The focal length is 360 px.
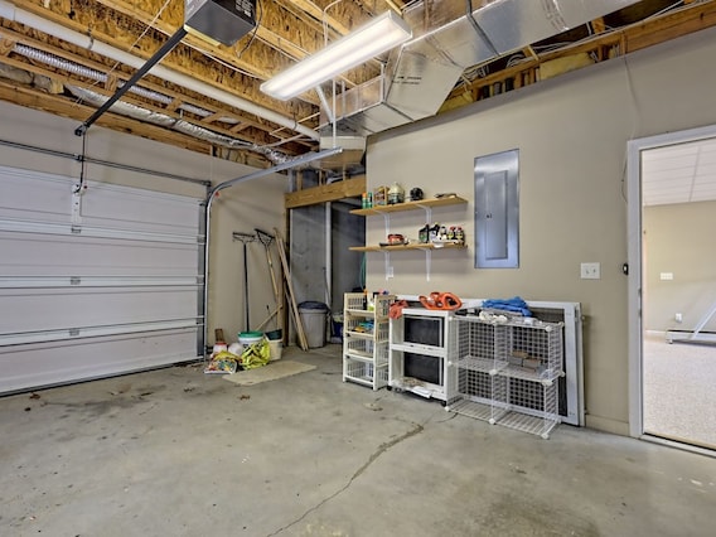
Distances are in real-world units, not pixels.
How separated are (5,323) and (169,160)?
2.62 metres

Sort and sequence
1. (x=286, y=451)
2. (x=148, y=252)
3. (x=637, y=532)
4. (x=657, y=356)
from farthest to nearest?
(x=657, y=356), (x=148, y=252), (x=286, y=451), (x=637, y=532)

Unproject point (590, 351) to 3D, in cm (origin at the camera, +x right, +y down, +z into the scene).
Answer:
(191, 68, 302)

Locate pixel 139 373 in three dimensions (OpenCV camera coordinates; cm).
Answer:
(-273, 131, 450)

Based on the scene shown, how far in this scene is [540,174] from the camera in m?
3.32

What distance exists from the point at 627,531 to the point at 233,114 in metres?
4.94

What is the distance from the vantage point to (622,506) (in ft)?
6.36

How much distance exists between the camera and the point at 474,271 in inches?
148

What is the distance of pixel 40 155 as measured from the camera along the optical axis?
3936 mm

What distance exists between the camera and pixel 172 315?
16.0 feet

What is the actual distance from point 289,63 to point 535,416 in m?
4.00

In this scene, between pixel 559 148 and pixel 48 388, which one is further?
pixel 48 388

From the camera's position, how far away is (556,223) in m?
3.22

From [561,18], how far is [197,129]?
417cm

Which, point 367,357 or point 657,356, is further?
point 657,356

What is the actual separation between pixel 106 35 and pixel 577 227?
4.09m

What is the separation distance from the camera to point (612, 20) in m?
2.93

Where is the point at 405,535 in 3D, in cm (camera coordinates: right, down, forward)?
(22, 124, 170)

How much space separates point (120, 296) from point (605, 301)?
5.14 metres

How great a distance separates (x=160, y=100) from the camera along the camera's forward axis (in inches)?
163

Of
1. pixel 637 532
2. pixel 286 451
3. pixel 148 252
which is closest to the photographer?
pixel 637 532

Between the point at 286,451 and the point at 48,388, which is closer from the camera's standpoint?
the point at 286,451

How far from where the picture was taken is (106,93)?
149 inches
